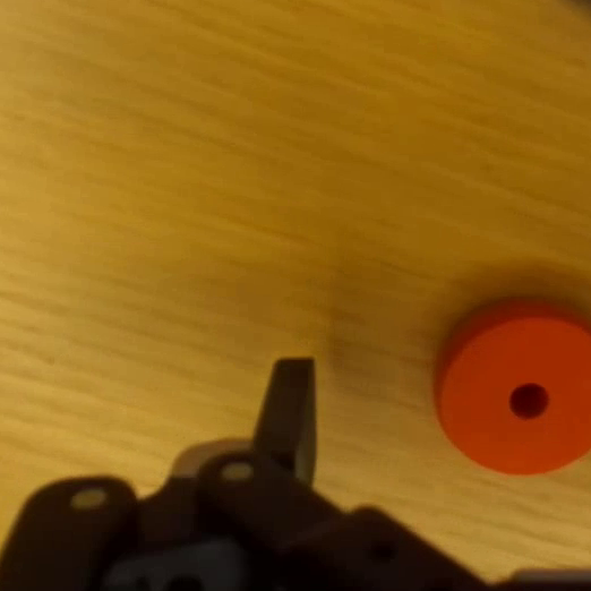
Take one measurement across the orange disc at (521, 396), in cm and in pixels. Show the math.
True size ≈ 3.6 cm
Endpoints: (486, 467), (565, 310)
Size in the image = √((565 − 486)² + (467 − 310)²) = 176 px
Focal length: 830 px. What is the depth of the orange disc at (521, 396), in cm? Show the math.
Depth = focal length × true size / size in the image = 830 × 3.6 / 176 = 17.0 cm
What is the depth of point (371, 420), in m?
0.175
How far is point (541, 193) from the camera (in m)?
0.158
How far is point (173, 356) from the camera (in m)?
0.170
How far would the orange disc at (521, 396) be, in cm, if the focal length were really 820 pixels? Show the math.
Depth = focal length × true size / size in the image = 820 × 3.6 / 176 = 16.8 cm
